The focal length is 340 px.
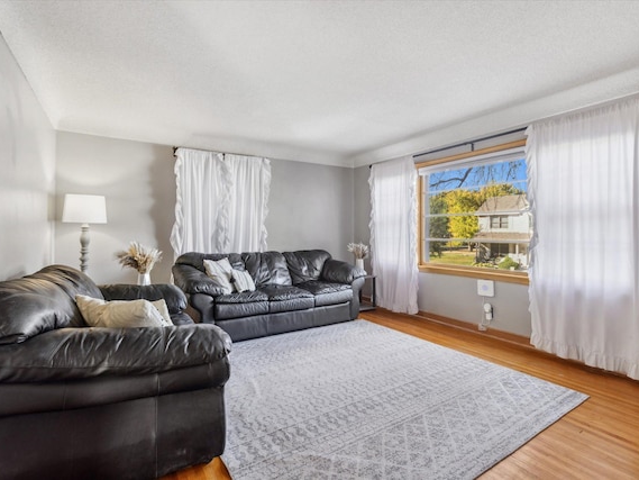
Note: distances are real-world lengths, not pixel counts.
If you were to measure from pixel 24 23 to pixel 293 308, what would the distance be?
3232mm

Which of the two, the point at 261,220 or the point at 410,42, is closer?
the point at 410,42

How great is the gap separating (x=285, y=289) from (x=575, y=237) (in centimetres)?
293

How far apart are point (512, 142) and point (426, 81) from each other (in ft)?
4.68

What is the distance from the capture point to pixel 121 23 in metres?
2.09

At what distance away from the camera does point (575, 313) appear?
3.12 m

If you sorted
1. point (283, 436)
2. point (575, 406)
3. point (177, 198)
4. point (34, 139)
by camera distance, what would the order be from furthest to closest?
point (177, 198) > point (34, 139) > point (575, 406) > point (283, 436)

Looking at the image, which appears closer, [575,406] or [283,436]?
[283,436]

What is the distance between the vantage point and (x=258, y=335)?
147 inches

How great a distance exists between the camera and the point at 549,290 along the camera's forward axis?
129 inches

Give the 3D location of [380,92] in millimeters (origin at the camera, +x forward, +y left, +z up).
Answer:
(3158, -558, 1363)

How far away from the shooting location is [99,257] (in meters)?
4.01

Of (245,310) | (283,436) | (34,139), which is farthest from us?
(245,310)

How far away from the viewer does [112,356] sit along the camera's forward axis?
4.67ft

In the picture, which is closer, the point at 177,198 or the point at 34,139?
the point at 34,139

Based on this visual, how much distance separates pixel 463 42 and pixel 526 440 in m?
2.50

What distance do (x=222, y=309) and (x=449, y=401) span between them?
228 cm

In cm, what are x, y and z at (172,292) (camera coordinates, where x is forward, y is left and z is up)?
(298, 131, -47)

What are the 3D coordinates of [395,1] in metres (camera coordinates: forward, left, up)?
(1.92, -0.43, 1.34)

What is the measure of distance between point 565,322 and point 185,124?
4475 mm

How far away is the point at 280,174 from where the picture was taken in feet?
17.4

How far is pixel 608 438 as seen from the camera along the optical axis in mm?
1972

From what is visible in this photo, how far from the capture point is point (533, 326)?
3.38 metres
